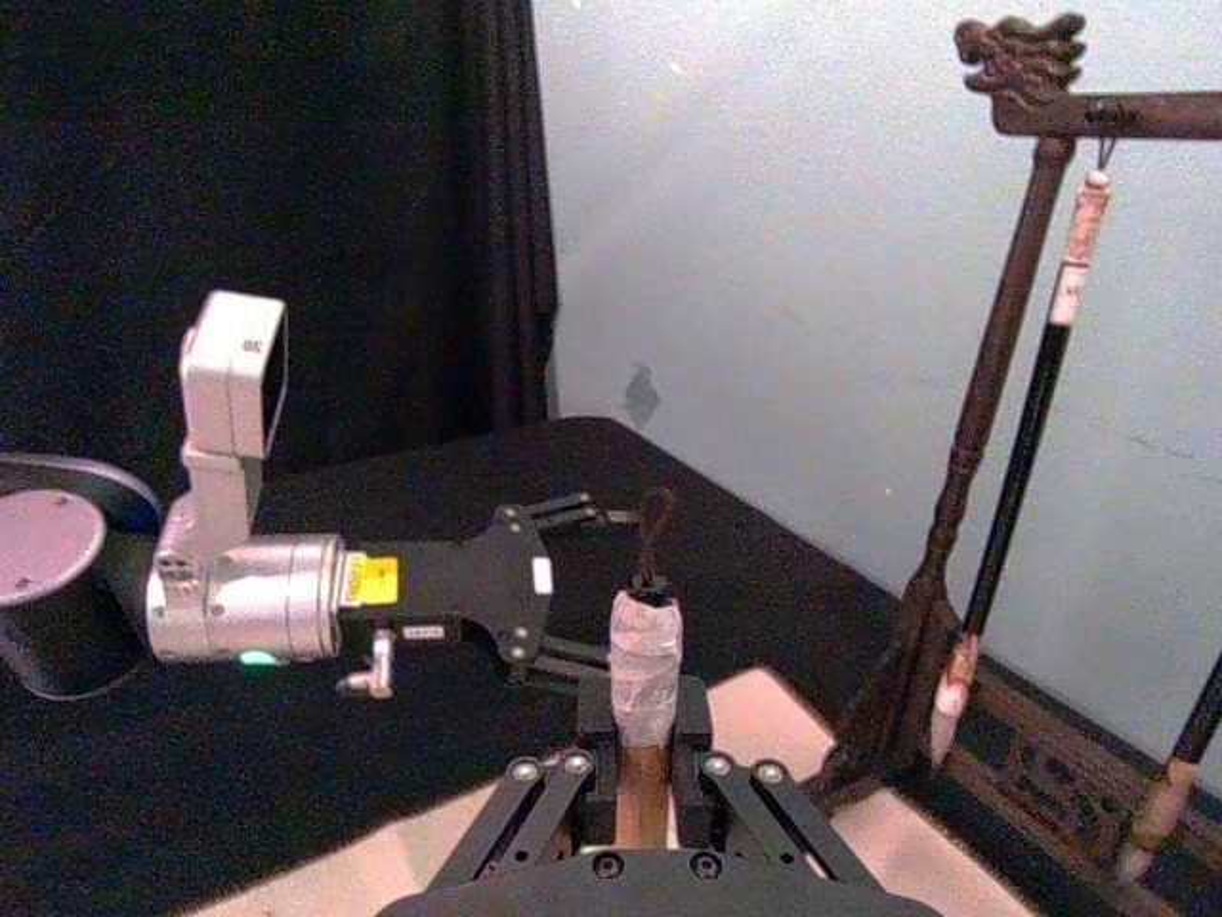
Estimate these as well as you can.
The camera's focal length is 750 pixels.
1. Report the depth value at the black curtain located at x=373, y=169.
32.3 in
